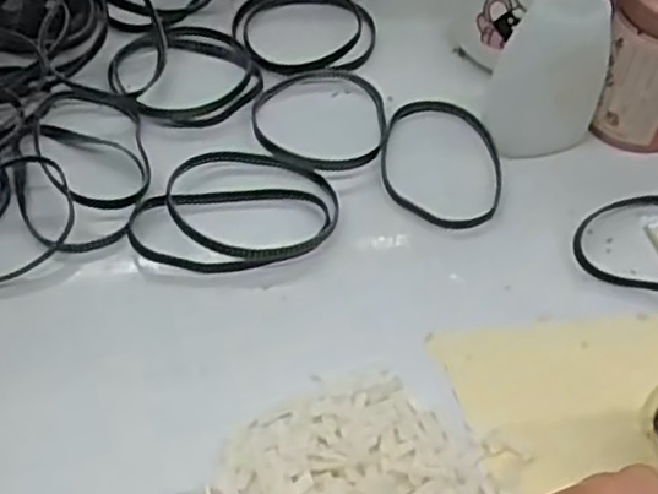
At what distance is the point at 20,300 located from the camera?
0.290m

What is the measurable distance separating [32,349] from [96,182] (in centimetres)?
7.3

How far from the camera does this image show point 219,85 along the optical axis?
36.7 cm

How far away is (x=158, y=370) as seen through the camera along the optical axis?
279 mm

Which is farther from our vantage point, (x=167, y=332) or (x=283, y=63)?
(x=283, y=63)

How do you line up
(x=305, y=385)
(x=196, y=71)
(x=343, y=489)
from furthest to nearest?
1. (x=196, y=71)
2. (x=305, y=385)
3. (x=343, y=489)

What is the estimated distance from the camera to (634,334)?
0.989 ft

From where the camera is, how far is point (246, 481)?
0.816 ft

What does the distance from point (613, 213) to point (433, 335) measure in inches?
3.73

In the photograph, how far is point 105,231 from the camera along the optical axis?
31.0 cm

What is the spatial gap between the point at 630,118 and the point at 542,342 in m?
0.111

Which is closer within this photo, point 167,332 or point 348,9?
point 167,332

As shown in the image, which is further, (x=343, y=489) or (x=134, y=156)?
(x=134, y=156)

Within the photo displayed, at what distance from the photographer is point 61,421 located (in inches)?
10.45

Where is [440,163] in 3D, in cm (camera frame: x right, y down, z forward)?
(4.5, -3.3, 34.7)

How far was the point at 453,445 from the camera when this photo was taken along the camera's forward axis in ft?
0.872

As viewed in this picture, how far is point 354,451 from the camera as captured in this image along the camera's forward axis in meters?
0.254

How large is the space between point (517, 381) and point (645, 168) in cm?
12.3

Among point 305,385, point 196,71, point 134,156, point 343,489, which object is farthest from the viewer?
point 196,71

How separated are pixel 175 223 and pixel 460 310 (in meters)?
0.107

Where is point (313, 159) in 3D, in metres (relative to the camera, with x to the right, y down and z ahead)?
(-0.006, -0.034, 0.338)

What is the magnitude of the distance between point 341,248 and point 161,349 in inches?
3.04

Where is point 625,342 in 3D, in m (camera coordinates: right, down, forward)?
(0.103, 0.033, 0.299)
